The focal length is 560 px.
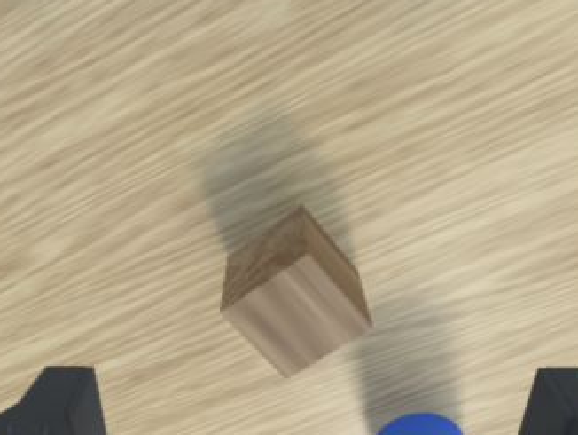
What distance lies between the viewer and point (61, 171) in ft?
0.631

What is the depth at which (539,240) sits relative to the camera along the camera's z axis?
0.210 meters

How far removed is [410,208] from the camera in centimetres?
20.2

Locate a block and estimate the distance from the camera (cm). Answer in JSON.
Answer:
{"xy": [295, 293], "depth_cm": 17.5}

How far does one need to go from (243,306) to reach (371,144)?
0.226 ft

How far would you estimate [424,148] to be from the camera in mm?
193

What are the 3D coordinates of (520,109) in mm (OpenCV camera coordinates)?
(75, -35, 188)

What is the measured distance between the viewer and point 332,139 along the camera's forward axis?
19.0 centimetres

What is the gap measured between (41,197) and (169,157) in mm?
49

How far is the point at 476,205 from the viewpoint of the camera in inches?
7.97

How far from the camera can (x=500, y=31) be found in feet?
0.580

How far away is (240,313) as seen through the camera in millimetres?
178

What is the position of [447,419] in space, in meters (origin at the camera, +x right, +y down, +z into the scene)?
(0.069, 0.089, 0.247)
